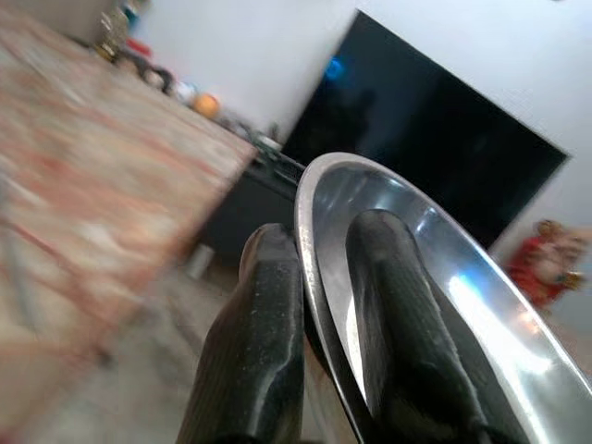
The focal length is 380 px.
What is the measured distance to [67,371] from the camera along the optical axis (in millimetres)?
220

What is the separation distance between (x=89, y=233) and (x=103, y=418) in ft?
2.61

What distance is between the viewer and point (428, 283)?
6.9cm

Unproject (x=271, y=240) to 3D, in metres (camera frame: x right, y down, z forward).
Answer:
(-0.007, 0.004, 0.089)

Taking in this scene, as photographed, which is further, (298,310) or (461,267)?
(461,267)

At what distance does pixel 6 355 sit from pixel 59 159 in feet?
0.89

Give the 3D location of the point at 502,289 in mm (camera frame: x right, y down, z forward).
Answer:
(121, 40, 220)

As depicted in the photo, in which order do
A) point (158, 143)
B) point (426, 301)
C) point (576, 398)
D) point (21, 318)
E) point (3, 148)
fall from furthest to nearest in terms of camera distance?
point (158, 143) > point (3, 148) > point (21, 318) > point (576, 398) > point (426, 301)

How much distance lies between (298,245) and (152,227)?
34.4 centimetres

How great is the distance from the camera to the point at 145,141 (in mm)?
602

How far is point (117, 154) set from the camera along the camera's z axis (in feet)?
1.65

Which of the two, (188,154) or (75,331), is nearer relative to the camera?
(75,331)

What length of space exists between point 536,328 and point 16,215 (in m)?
0.38

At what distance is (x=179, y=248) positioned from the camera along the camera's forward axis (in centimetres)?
39.1

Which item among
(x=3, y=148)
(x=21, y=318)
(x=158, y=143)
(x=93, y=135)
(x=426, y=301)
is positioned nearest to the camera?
(x=426, y=301)

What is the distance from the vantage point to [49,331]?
23.5cm

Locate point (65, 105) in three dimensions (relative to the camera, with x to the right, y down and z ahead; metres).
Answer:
(-0.344, -0.171, 0.546)

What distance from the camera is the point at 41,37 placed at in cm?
79.4

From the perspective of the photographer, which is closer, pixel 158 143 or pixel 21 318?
pixel 21 318

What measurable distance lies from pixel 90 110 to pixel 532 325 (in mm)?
639

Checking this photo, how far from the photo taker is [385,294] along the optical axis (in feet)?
0.22

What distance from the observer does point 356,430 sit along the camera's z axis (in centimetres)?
6.2
